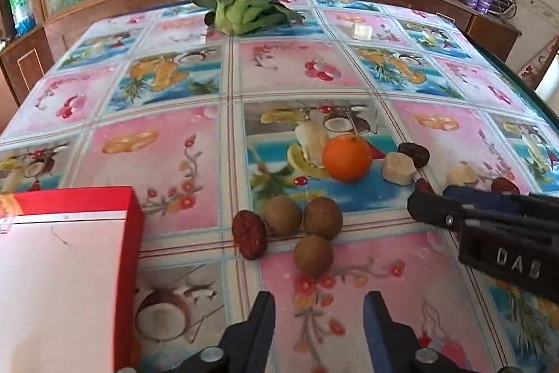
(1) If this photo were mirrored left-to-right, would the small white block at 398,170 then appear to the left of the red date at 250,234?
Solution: Yes
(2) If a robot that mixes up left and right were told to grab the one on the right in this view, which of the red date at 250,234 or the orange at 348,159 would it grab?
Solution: The red date
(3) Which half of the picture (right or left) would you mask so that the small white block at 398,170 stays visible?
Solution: Left
